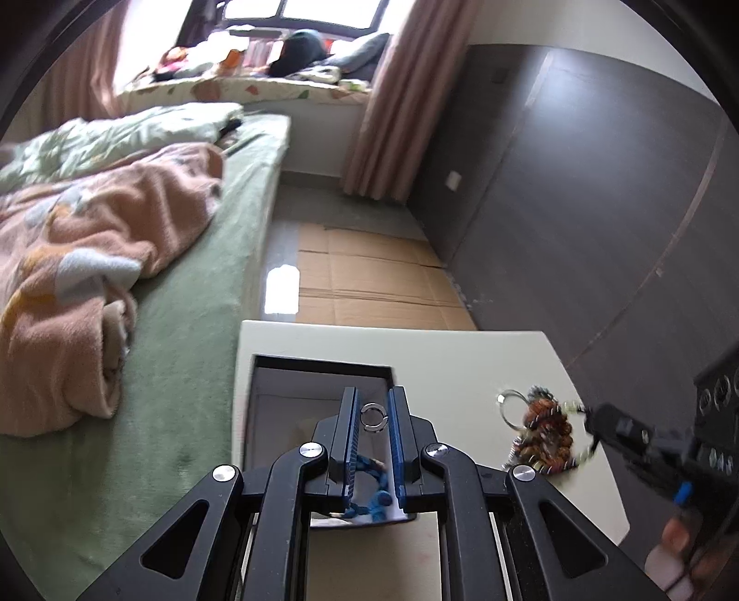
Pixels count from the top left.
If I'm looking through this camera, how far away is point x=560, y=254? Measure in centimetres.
roughly 70.4 centimetres
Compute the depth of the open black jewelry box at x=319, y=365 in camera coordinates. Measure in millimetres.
roughly 202 millimetres
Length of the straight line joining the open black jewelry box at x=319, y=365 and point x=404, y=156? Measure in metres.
roughly 1.571 metres
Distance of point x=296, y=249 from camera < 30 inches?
no
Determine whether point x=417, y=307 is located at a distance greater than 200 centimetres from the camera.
no
